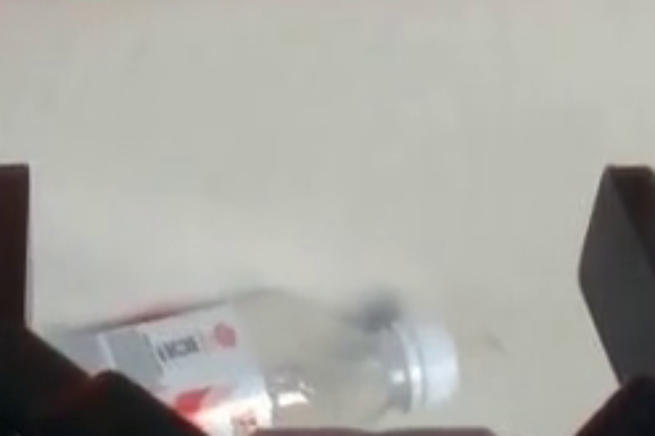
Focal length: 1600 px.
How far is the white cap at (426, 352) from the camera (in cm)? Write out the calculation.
Actual span ≈ 3.1 cm
Edges: (418, 318), (438, 402)
Span in pixels = √((438 - 418)² + (402 - 318)²) = 86 px
Depth = focal length · actual span / span in pixels = 1600 · 3.1 / 86 = 57.7 cm
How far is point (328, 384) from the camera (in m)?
0.548
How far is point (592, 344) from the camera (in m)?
0.631
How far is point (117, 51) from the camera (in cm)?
49.7
